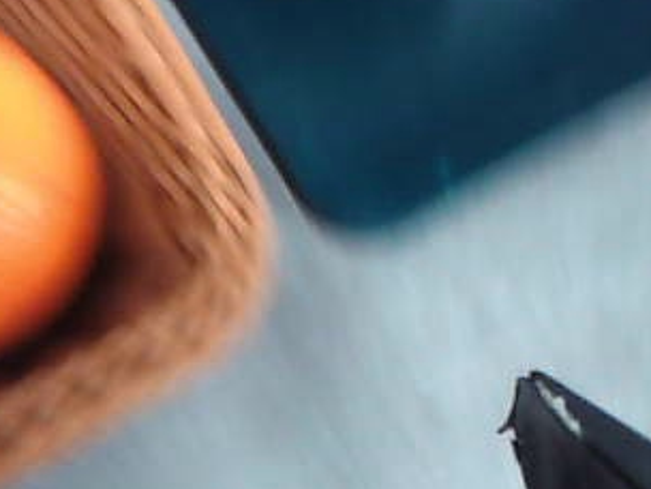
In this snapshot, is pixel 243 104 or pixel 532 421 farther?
pixel 243 104

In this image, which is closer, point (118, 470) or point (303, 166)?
point (118, 470)

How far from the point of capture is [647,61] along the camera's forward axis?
316mm

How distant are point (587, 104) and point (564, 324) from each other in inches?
2.73

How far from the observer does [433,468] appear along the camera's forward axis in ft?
0.892

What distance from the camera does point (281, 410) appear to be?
0.268 metres

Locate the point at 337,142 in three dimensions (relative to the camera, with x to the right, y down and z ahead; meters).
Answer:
(0.004, -0.030, 0.288)

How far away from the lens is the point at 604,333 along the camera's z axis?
292 mm

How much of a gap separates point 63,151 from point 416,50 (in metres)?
0.133

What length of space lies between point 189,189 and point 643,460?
0.130 metres

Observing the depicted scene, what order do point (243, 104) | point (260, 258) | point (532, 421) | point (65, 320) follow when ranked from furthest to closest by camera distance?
point (243, 104)
point (65, 320)
point (260, 258)
point (532, 421)

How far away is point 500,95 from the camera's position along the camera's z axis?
0.995ft

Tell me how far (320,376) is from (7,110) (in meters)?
0.117

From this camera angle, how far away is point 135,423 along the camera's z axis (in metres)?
0.258

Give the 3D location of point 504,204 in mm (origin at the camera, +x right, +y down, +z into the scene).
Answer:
(53, -12, 298)

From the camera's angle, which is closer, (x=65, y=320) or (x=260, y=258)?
(x=260, y=258)

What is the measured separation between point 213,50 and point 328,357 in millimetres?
98

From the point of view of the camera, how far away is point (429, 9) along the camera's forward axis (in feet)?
1.009

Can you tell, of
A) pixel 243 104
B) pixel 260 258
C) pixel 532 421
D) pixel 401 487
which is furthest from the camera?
pixel 243 104

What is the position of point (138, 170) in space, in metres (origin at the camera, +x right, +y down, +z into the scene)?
(-0.044, -0.017, 0.227)

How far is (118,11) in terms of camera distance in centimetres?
22.0

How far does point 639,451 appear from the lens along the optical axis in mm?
110

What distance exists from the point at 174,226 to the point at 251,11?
3.98 inches
